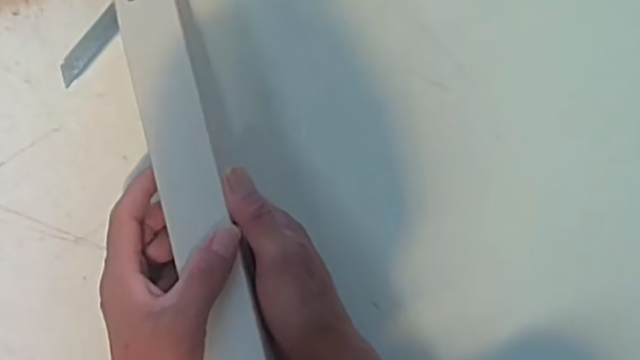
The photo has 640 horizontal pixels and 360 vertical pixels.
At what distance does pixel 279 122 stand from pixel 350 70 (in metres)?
0.068

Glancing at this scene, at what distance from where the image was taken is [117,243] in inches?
16.68

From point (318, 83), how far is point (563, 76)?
181mm

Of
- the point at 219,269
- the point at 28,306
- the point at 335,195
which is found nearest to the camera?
the point at 219,269

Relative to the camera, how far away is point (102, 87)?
50.3cm

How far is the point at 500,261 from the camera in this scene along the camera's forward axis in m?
0.537

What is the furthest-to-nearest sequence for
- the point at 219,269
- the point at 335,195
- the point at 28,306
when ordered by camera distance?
1. the point at 335,195
2. the point at 28,306
3. the point at 219,269

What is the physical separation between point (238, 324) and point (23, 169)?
0.210m

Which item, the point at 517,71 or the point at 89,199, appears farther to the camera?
the point at 517,71

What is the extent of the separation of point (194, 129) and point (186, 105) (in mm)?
17

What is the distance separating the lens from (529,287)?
1.761 feet

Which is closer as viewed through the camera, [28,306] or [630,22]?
[28,306]

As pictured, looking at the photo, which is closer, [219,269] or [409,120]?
[219,269]

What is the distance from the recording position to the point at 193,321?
413 millimetres

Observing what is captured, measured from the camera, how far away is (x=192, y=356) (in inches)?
16.31

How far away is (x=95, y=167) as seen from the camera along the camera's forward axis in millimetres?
500

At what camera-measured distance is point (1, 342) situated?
1.539 ft

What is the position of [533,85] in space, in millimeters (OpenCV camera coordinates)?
(156, -70, 557)

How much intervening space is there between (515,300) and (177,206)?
264mm

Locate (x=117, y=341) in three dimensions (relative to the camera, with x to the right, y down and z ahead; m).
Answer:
(-0.125, 0.100, 0.408)

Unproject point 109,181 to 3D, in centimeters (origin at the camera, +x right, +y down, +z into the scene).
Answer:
(-15.9, 0.1, 50.3)

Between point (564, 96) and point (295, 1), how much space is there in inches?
8.44

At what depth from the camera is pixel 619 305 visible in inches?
21.48
